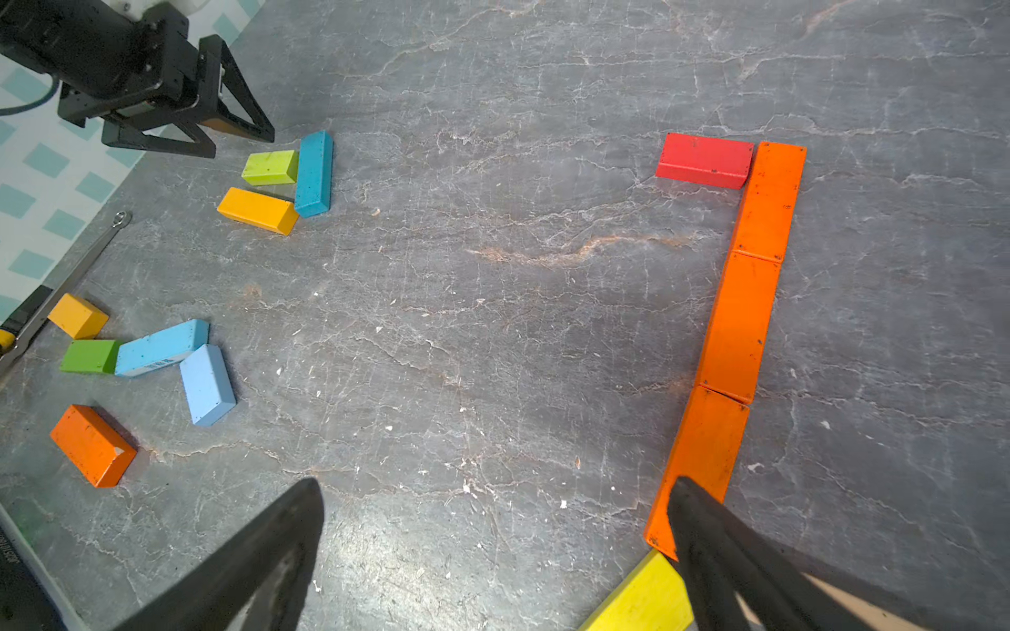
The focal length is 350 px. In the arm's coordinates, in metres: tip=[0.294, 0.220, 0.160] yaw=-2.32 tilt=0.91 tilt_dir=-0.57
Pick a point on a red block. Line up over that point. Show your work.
Red block: at (703, 161)
Going straight down, the gripper lands at: (549, 490)
Error right in the image ≈ 0.127 m
Error up in the image ≈ 0.208 m
Image right, in the arm's axes = (cos(yaw), sin(yaw)) = (cos(-2.32), sin(-2.32)) = (-0.681, -0.732)
Image up, in the arm's axes = (-sin(yaw), cos(yaw)) = (0.732, -0.681)
Move = error right × image right + error up × image up = 0.127 × (-0.681, -0.732) + 0.208 × (0.732, -0.681) = (0.066, -0.235) m
Target = tip + move = (0.294, 0.220) + (0.066, -0.235) = (0.360, -0.015) m
Length of the move = √(0.066² + (-0.235)²) = 0.244 m
Lined up before moving (within 0.02 m)? 0.244 ≥ 0.02, so no
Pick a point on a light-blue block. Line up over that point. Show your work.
Light-blue block: at (166, 347)
Going straight down, the gripper lands at: (549, 490)
Error right in the image ≈ -0.342 m
Error up in the image ≈ 0.104 m
Image right, in the arm's axes = (cos(yaw), sin(yaw)) = (cos(-2.32), sin(-2.32)) = (-0.681, -0.732)
Image up, in the arm's axes = (-sin(yaw), cos(yaw)) = (0.732, -0.681)
Move = error right × image right + error up × image up = -0.342 × (-0.681, -0.732) + 0.104 × (0.732, -0.681) = (0.309, 0.180) m
Target = tip + move = (0.294, 0.220) + (0.309, 0.180) = (0.603, 0.400) m
Length of the move = √(0.309² + 0.180²) = 0.358 m
Lined up before moving (within 0.02 m)? 0.358 ≥ 0.02, so no
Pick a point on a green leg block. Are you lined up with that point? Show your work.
Green leg block: at (271, 167)
Going straight down, the gripper lands at: (549, 490)
Error right in the image ≈ -0.277 m
Error up in the image ≈ 0.283 m
Image right, in the arm's axes = (cos(yaw), sin(yaw)) = (cos(-2.32), sin(-2.32)) = (-0.681, -0.732)
Image up, in the arm's axes = (-sin(yaw), cos(yaw)) = (0.732, -0.681)
Move = error right × image right + error up × image up = -0.277 × (-0.681, -0.732) + 0.283 × (0.732, -0.681) = (0.396, 0.010) m
Target = tip + move = (0.294, 0.220) + (0.396, 0.010) = (0.690, 0.230) m
Length of the move = √(0.396² + 0.010²) = 0.396 m
Lined up (within 0.02 m)? 0.396 ≥ 0.02, so no
